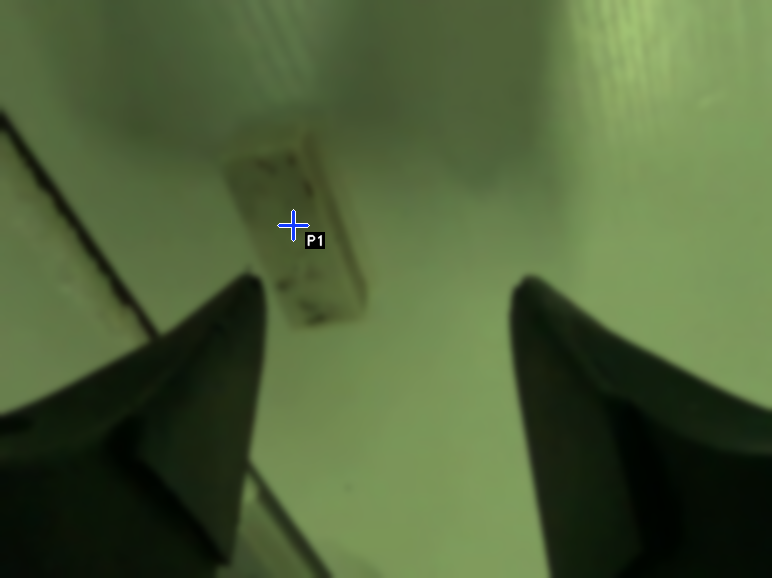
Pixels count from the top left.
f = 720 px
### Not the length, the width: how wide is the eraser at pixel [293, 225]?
Measured across, the eraser at pixel [293, 225] comes to 24 millimeters.

